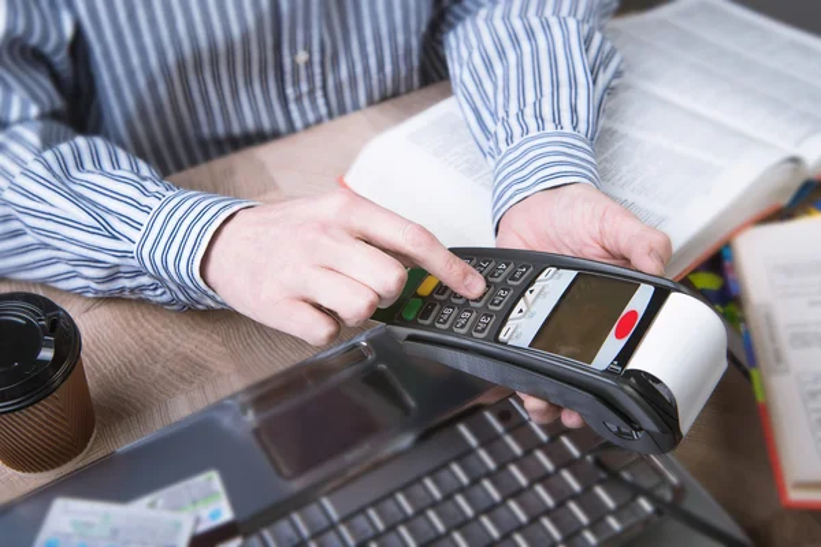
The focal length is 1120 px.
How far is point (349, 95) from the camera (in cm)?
92.3
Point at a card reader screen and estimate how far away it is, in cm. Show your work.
Location: (583, 317)
Edges: (548, 352), (623, 281)
Apparent size = √((623 - 548)² + (352 - 281)²) = 103 px
True size ≈ 5.5 cm
Distance = focal length × true size / apparent size = 1120 × 5.5 / 103 = 59.8 cm
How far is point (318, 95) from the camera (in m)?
0.903
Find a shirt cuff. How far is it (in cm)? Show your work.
Location: (185, 242)
Edges: (174, 297), (196, 192)
Apparent size = √((196 - 174)² + (297 - 192)²) = 107 px
True size ≈ 6.4 cm
Distance = focal length × true size / apparent size = 1120 × 6.4 / 107 = 67.0 cm
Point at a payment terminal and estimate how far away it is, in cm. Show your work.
Location: (574, 339)
Edges: (401, 296), (719, 378)
Apparent size = √((719 - 401)² + (378 - 296)²) = 328 px
True size ≈ 17.1 cm
Distance = focal length × true size / apparent size = 1120 × 17.1 / 328 = 58.4 cm
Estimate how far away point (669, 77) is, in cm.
84.8
